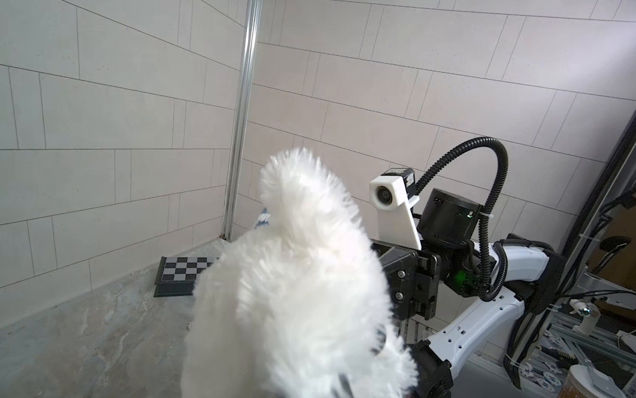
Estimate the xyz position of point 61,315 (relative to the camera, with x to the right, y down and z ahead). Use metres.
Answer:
(-0.561, 0.237, 0.534)

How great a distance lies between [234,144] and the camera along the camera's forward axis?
3.124 feet

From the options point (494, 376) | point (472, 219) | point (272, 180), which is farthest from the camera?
point (494, 376)

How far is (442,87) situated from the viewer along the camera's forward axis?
0.70 metres

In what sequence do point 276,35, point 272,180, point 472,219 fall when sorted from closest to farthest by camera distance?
point 272,180, point 472,219, point 276,35

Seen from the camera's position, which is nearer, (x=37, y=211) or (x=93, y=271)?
(x=37, y=211)

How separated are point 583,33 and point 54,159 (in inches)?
45.05

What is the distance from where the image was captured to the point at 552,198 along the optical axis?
0.64 metres

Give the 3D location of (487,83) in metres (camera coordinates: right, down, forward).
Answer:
(0.424, -0.270, 0.658)

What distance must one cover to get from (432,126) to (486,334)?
1.597 feet

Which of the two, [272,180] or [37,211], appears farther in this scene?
[37,211]

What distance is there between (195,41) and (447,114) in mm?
713

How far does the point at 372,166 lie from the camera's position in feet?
2.62

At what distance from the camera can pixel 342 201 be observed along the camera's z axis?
0.331 ft

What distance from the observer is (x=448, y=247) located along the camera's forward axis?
32.4 centimetres

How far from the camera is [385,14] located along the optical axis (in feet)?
2.38

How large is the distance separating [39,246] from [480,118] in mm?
1055

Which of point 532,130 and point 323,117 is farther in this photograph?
point 323,117

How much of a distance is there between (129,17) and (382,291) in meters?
0.74

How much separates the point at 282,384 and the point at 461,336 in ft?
1.76

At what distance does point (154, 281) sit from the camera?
694 mm

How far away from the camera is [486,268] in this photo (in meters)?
0.34

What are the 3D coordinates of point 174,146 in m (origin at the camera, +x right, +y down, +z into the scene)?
(-0.421, -0.143, 0.740)
